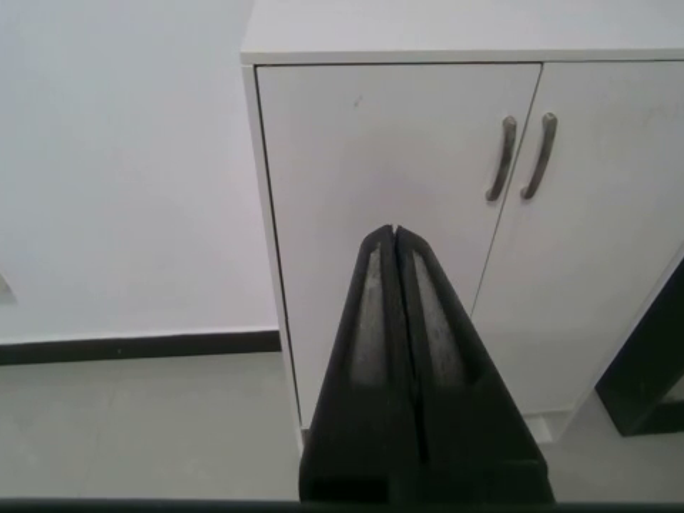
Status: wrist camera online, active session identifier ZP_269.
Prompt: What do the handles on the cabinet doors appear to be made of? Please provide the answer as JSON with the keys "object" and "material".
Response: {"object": "cabinet door handles", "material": "metal"}

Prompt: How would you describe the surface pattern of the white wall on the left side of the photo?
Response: The wall is plain and largely uniform, with no printed pattern.

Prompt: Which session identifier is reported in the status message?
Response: ZP_269

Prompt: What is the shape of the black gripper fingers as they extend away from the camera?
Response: The gripper fingers taper towards a narrow tip, forming a roughly triangular outline.

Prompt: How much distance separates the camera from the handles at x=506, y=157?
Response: 40.0 centimeters

